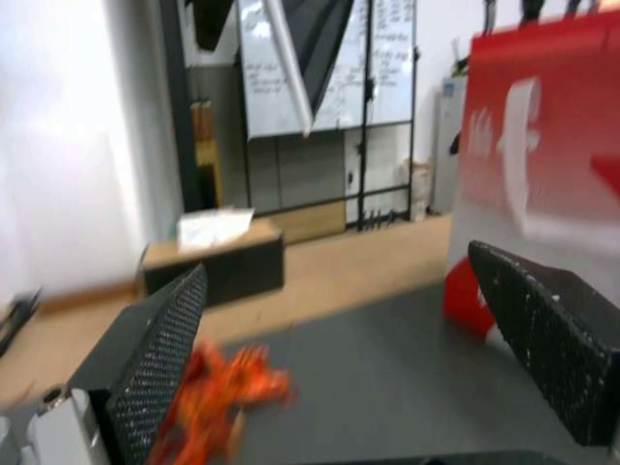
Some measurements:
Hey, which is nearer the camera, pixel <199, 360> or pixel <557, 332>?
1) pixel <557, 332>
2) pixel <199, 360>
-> 1) pixel <557, 332>
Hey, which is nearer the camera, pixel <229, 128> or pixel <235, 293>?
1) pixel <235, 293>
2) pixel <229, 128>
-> 1) pixel <235, 293>
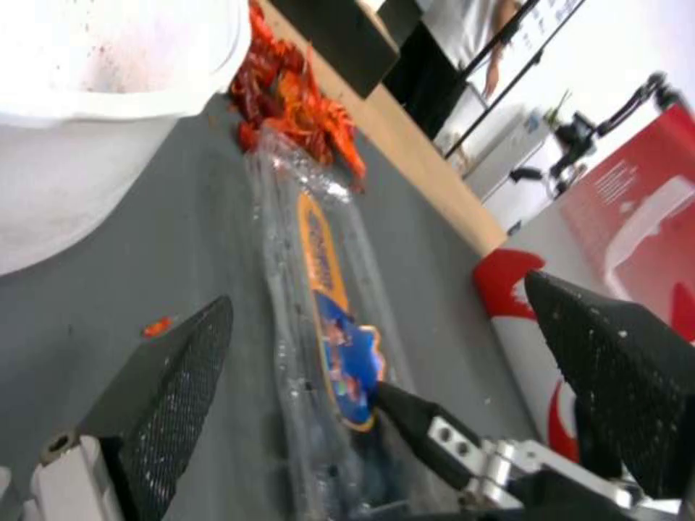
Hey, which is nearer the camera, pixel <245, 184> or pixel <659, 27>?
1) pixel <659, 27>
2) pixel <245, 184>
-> 2) pixel <245, 184>
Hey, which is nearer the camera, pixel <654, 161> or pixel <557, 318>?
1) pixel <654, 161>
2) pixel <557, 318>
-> 2) pixel <557, 318>
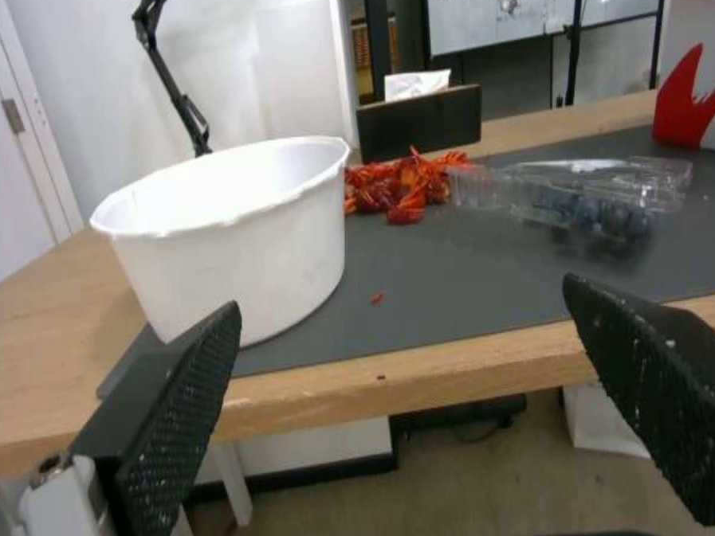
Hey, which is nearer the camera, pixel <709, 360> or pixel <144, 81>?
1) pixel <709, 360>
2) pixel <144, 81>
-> 1) pixel <709, 360>
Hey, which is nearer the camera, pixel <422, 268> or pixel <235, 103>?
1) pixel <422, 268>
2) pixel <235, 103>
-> 1) pixel <422, 268>
